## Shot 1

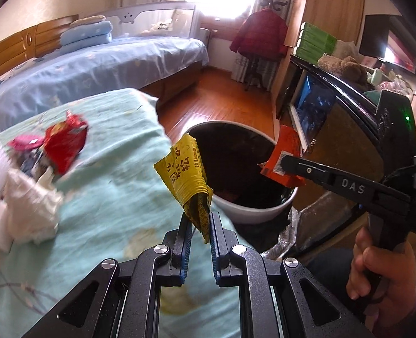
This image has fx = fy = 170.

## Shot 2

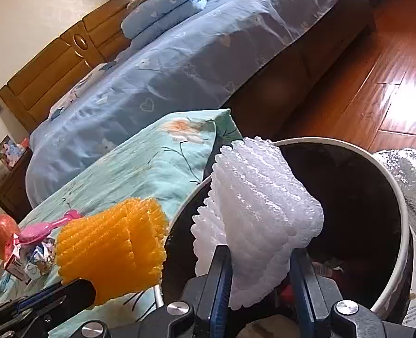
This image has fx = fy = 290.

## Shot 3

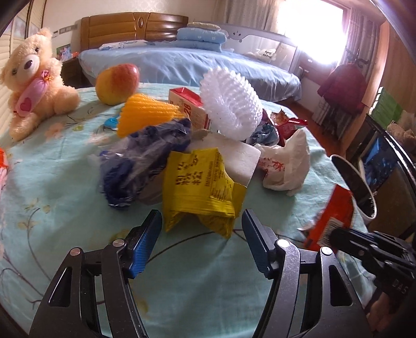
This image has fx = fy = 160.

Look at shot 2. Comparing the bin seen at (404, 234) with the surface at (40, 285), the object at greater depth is the surface at (40, 285).
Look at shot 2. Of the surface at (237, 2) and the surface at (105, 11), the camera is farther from the surface at (105, 11).
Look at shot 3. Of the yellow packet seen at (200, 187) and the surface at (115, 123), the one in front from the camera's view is the yellow packet seen at (200, 187).
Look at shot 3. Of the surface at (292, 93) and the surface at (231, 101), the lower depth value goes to the surface at (231, 101).
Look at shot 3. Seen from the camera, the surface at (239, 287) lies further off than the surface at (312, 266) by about 0.039 metres.
